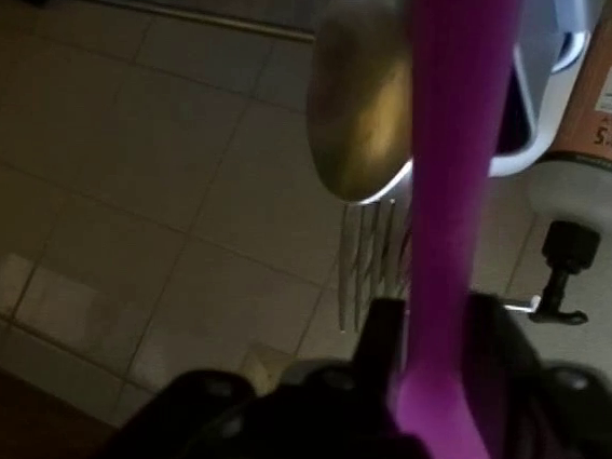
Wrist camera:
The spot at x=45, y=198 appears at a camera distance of 581 millimeters.
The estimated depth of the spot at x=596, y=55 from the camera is 428 millimeters.
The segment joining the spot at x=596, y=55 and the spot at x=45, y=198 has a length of 384 millimeters.
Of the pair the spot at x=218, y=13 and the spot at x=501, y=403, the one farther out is the spot at x=218, y=13.
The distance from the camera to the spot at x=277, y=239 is 519 millimeters.
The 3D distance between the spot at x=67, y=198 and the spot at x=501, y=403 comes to 490 millimeters.
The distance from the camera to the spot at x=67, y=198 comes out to 576 millimeters.
